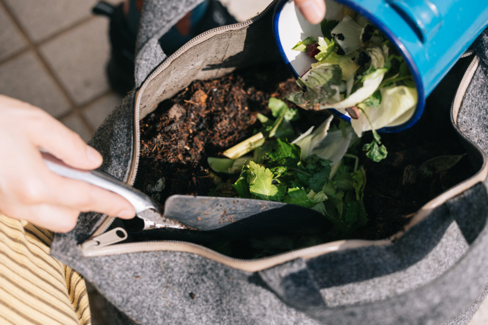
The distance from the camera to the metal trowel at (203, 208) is 34.9 cm.
